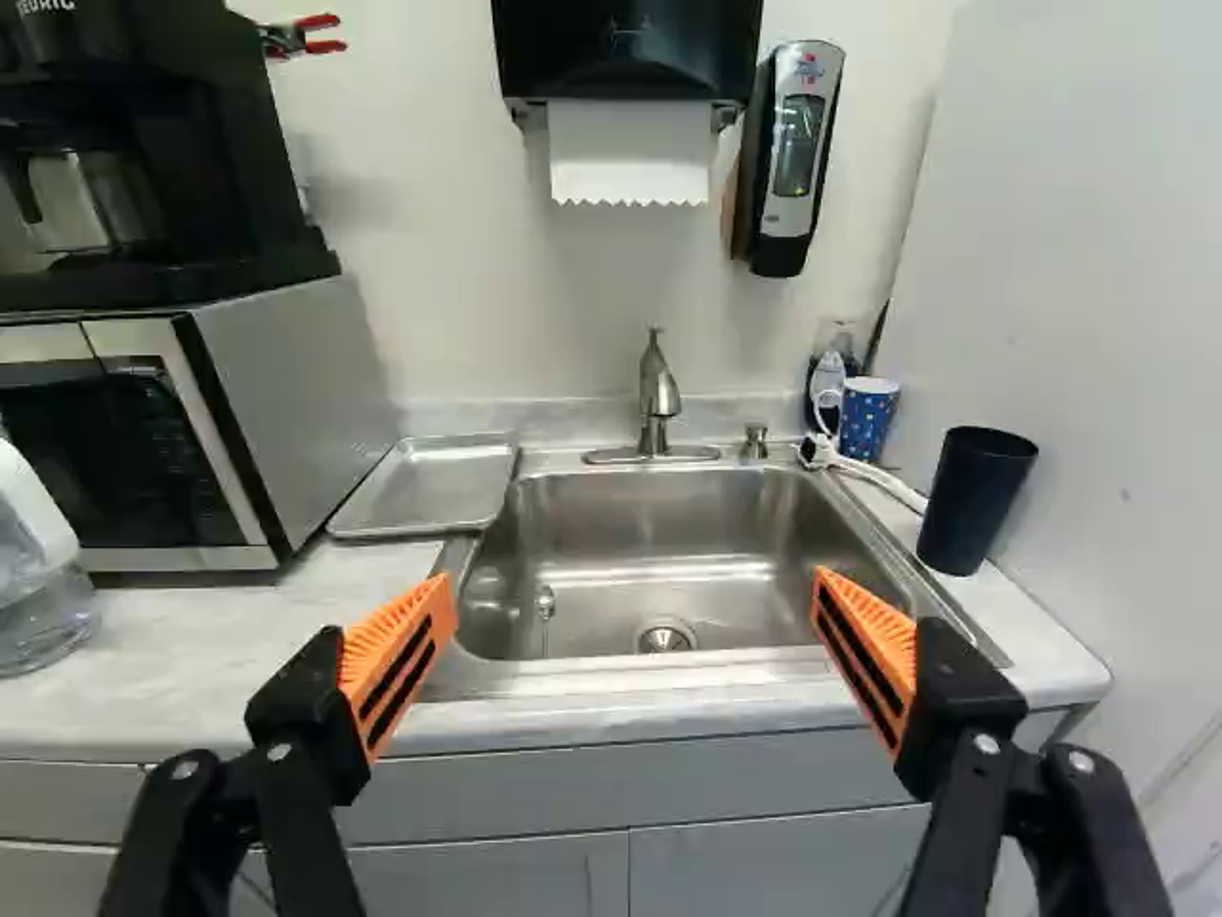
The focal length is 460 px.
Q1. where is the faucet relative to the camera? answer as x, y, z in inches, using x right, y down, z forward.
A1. (1.6, -4.3, 24.2)

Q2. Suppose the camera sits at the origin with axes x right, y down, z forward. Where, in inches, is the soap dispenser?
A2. (9.3, -18.1, 26.0)

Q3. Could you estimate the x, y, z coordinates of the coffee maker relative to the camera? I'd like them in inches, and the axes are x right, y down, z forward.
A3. (-20.6, -13.7, 18.4)

